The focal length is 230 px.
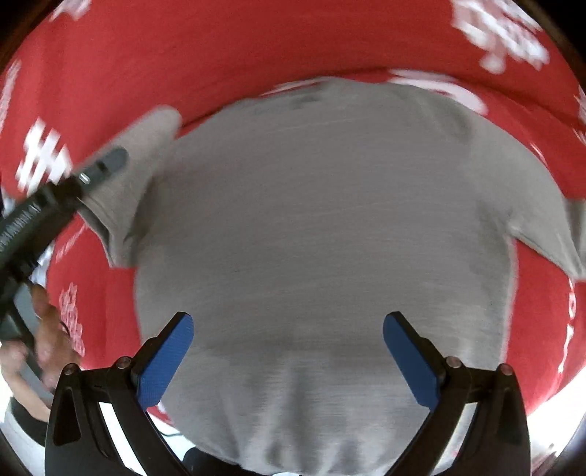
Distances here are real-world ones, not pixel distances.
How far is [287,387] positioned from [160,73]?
36.6cm

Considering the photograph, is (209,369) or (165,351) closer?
(165,351)

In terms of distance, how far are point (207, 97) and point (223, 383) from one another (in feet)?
1.15

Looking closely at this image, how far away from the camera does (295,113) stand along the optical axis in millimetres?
219

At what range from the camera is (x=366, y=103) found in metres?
0.20

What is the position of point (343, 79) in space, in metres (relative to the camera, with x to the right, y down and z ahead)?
(0.069, -0.214, 0.222)

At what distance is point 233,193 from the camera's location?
215 mm

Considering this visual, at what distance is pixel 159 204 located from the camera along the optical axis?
9.84 inches

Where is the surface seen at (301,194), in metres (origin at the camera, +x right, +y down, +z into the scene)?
(0.011, -0.049, 0.199)

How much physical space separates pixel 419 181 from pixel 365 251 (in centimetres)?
8.5

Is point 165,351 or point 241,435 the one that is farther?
point 241,435

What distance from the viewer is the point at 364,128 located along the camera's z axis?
19.6 cm

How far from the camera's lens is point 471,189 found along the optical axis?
0.511ft

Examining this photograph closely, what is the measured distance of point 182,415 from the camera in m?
0.19

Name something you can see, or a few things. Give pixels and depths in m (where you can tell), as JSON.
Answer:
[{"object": "red cloth", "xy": [220, 55]}, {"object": "small grey sweater", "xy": [322, 234], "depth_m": 0.185}, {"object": "sleeve", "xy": [128, 183]}]

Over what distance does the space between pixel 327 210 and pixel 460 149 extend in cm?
16.1

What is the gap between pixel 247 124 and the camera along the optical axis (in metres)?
0.24

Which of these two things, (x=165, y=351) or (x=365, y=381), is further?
(x=365, y=381)
